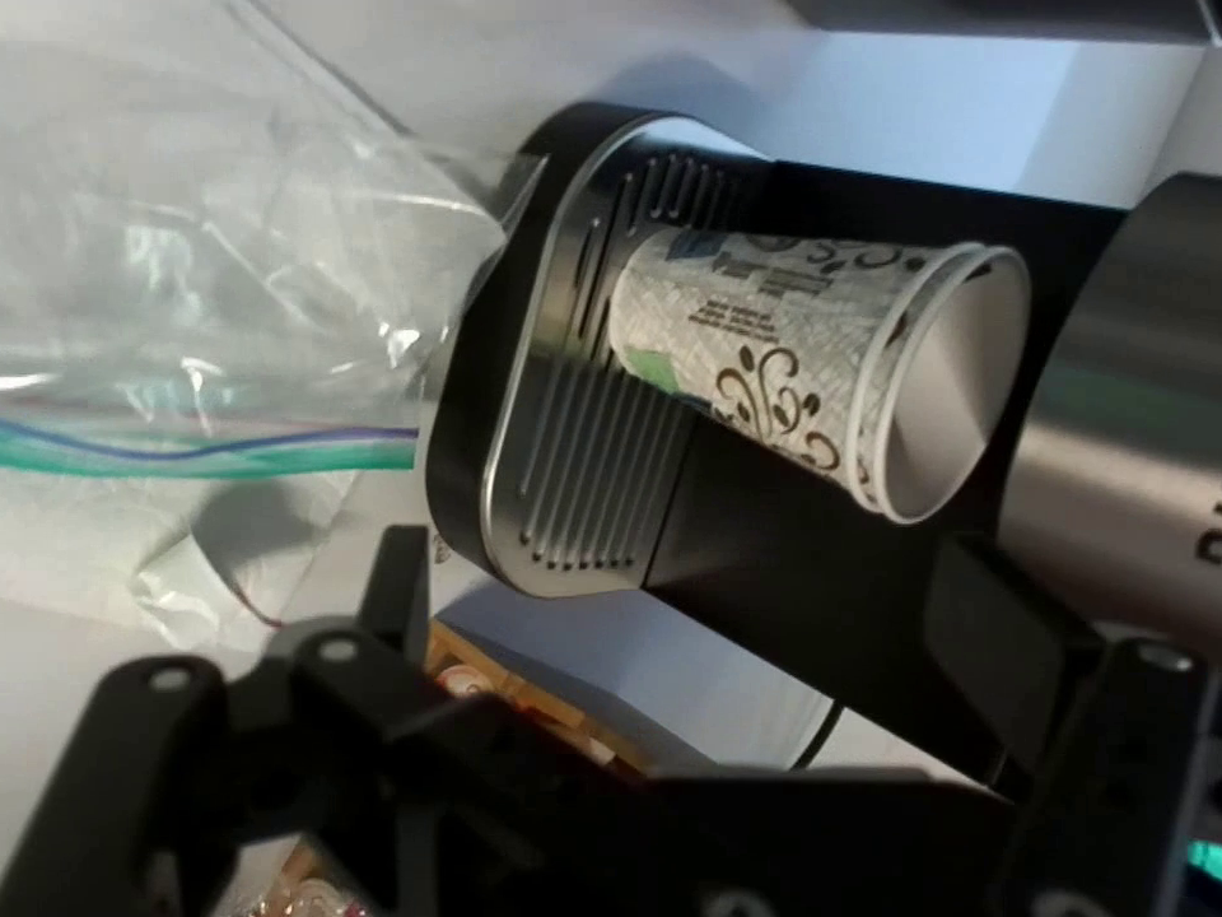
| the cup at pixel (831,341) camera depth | 28.0 centimeters |
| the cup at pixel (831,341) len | 13.1 centimeters |
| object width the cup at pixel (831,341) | 7.6 centimeters |
